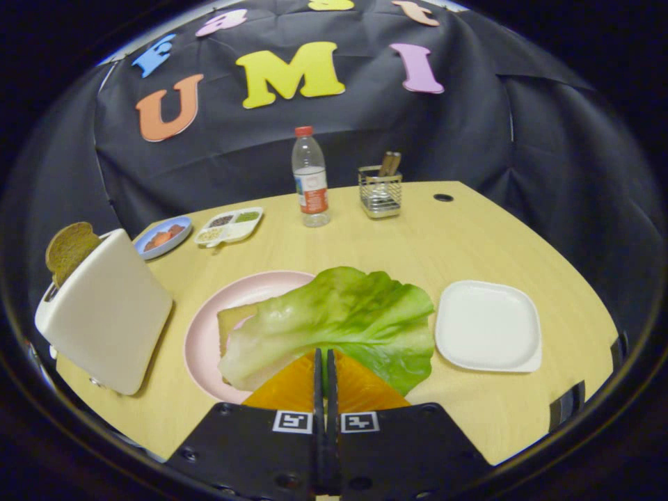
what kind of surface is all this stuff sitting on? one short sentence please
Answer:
it's all on a light wood-coloured table.
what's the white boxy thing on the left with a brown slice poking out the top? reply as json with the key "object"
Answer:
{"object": "toaster"}
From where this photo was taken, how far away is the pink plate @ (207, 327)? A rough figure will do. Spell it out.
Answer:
twenty-four centimetres
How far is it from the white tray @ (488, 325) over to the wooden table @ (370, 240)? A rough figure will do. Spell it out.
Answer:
twenty-seven centimetres
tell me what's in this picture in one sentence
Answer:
a gripper is over a big green leaf on a plate with some bread, with other food, dishes and colourful letters on a dark cloth around it.
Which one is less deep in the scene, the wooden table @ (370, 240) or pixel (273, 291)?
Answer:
pixel (273, 291)
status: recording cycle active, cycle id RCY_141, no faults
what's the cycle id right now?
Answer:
it's RCY_141
